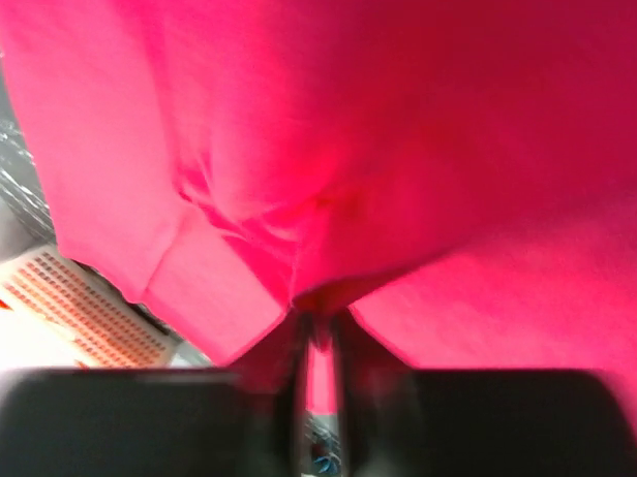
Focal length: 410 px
The camera sees point [550, 113] at a depth of 3.2 inches.
Point [157, 235] is at a depth of 11.0 inches.
Measured from the camera, point [347, 179] is 5.1 inches away.
Along the optical axis, point [25, 222] is offset behind point [546, 58] by 23.9 inches.
From point [25, 222] to point [484, 300] it is 30.6 inches.
Measured from the camera, the closer of point [198, 278] and point [484, 300] is point [484, 300].
Point [550, 113] and point [157, 235] are 10.1 inches apart.
